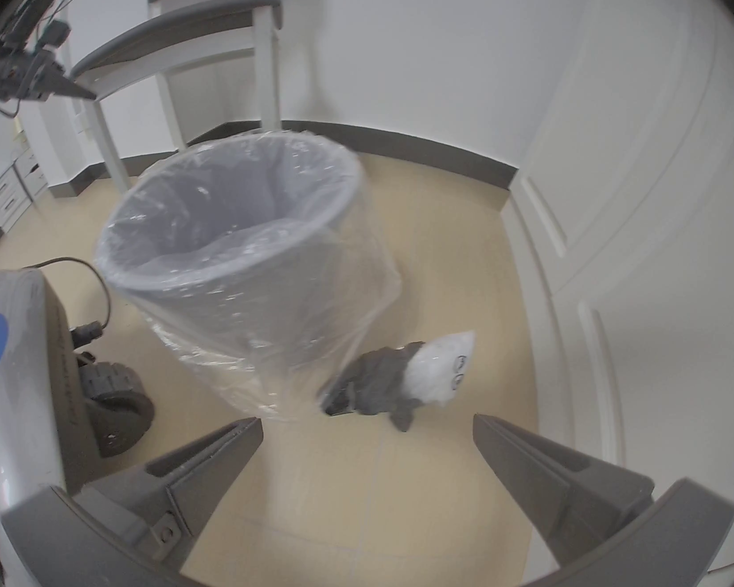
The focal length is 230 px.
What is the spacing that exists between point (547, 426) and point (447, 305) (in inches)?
10.55

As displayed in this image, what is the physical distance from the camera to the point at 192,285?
10.1 cm

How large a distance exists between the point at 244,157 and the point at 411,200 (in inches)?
18.79

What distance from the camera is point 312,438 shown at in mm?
263

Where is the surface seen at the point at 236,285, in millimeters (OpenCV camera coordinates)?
(-69, -5, 112)

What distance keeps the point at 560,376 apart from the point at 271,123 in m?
0.642

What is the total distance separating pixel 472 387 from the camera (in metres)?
0.326

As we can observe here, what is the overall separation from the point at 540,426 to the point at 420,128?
871 millimetres

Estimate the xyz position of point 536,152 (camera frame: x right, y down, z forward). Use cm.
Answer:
(41.4, -35.0, 43.6)

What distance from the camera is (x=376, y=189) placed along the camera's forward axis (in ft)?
2.047

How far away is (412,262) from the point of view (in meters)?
0.467

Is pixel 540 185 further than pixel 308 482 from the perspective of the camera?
Yes

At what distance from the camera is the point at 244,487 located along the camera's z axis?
0.691 feet

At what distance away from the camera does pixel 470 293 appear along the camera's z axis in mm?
438

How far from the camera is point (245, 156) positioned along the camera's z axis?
0.224 meters

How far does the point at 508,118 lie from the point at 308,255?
0.851 metres

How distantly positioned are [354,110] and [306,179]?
684 mm

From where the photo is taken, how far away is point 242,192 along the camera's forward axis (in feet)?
0.787

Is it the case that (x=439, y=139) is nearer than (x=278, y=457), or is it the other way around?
(x=278, y=457)

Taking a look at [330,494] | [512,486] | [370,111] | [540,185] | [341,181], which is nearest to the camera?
[512,486]

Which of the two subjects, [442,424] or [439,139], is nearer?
[442,424]

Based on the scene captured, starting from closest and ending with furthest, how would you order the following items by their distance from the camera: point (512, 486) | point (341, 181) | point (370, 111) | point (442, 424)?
point (512, 486), point (341, 181), point (442, 424), point (370, 111)

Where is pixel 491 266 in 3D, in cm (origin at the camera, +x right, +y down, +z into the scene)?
(28.9, -6.4, 49.3)
